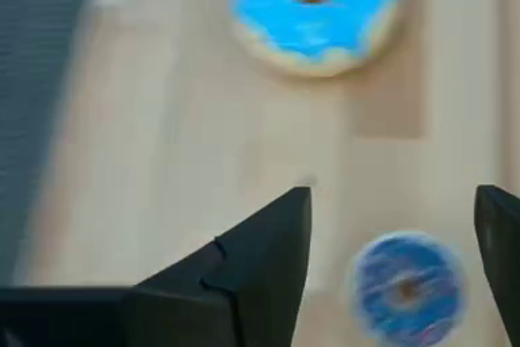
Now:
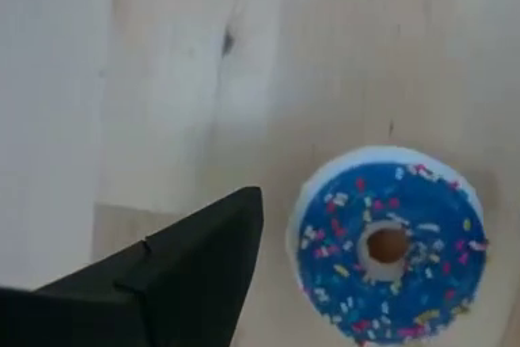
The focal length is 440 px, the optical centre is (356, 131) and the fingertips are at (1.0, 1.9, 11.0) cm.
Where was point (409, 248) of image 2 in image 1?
[421, 287]
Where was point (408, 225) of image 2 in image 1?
[418, 275]
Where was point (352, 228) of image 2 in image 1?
[388, 278]
